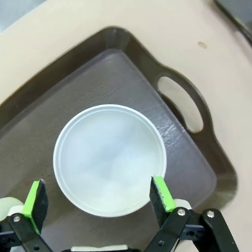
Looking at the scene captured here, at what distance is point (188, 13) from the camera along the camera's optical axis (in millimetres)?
273

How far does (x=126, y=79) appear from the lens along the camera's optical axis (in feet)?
0.830

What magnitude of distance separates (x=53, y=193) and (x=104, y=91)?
0.154 meters

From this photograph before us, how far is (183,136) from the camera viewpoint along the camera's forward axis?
0.799 ft

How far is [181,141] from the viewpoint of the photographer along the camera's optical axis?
0.796 feet

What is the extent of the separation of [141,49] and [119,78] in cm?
4.9

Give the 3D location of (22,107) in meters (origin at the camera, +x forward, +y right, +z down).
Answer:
(0.243, -0.146, -0.027)

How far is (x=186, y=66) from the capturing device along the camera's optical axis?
0.853ft

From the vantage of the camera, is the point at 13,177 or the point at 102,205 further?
the point at 13,177

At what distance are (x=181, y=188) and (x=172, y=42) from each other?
0.210 m

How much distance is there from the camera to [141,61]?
0.808ft

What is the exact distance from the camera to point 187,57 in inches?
10.31

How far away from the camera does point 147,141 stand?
0.207 meters

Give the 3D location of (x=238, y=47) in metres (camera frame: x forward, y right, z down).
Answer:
(0.267, 0.194, -0.133)

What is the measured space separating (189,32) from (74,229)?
33.8 centimetres

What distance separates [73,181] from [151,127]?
0.103 m

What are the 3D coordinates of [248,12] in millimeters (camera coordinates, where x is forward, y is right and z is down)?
(276, 250, -225)

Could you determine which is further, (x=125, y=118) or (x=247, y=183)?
(x=247, y=183)

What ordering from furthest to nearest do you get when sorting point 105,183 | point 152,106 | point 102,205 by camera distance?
point 152,106, point 105,183, point 102,205

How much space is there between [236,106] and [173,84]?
0.342 ft

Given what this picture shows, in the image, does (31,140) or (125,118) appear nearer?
(125,118)

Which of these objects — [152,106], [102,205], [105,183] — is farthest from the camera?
[152,106]

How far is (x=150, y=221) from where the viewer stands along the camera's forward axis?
0.751 feet
